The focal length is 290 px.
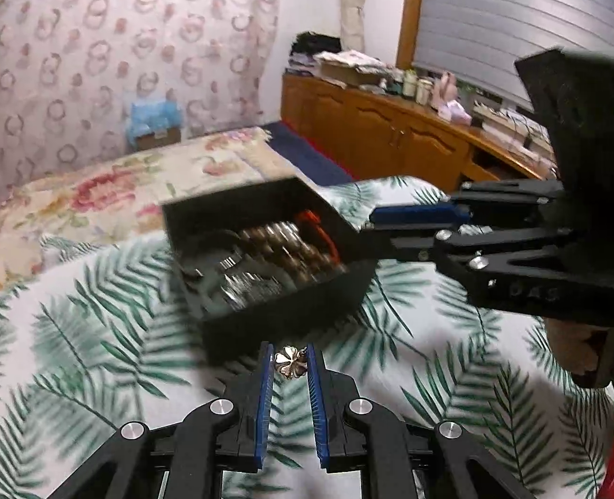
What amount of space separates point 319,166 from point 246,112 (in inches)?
47.39

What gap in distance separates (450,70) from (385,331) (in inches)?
72.67

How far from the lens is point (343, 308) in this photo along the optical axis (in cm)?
21.1

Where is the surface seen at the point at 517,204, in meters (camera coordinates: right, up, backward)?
(0.124, 0.030, -0.138)

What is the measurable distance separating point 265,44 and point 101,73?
3.712 feet

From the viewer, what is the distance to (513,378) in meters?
0.186

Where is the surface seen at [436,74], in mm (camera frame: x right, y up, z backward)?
(832, 1131, -1488)

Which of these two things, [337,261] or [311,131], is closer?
[337,261]

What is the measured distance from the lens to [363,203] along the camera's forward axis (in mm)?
357

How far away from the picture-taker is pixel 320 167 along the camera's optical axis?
109.4 cm

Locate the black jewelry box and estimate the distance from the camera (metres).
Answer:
[282, 313], 0.173 metres

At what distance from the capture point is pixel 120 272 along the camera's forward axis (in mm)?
226

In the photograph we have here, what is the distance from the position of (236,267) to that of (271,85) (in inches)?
85.38

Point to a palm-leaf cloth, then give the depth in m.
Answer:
[68,349], 0.161 m

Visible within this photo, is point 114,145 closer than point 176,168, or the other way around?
point 176,168

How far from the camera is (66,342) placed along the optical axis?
0.164 meters

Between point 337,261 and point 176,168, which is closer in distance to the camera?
point 337,261

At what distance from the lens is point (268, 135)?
1323 millimetres

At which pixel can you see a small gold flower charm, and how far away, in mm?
(289, 361), 124 mm

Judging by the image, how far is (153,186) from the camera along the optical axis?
2.979 feet
